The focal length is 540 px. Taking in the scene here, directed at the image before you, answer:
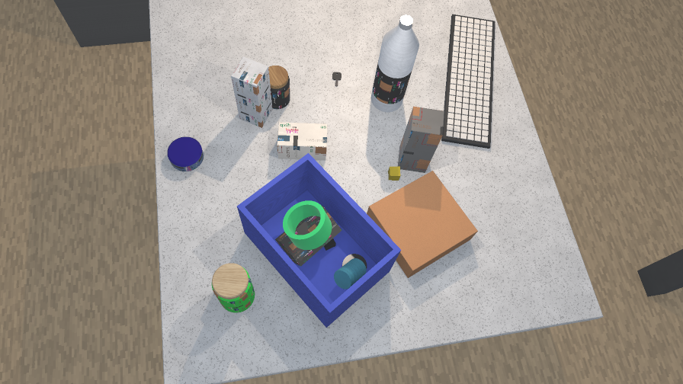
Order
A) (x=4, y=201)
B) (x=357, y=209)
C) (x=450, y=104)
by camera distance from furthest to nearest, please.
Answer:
(x=4, y=201)
(x=450, y=104)
(x=357, y=209)

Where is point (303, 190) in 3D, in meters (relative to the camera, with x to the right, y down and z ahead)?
(-0.094, -0.003, 1.341)

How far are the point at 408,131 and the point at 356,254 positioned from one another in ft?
1.041

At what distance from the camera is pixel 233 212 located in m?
1.321

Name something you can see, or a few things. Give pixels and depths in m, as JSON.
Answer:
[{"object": "cylinder", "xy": [350, 273], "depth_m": 1.184}, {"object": "box", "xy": [302, 140], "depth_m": 1.333}, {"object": "jar", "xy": [233, 287], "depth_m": 1.105}]

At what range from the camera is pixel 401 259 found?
1.258 m

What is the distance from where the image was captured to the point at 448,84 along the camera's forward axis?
1.502m

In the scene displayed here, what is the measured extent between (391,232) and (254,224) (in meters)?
0.324

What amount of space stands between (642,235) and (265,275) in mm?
1868

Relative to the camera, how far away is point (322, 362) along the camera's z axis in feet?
3.914

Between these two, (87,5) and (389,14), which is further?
(87,5)

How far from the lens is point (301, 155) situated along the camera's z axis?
137.3 cm

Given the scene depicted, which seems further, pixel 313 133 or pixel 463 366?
pixel 463 366

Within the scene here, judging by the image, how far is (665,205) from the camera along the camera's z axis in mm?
2445

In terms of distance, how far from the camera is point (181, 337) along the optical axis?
1194 mm

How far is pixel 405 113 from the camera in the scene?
4.824 ft

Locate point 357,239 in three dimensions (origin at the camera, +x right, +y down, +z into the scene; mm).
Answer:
(37, 114, 1287)

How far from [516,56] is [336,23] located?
4.847ft
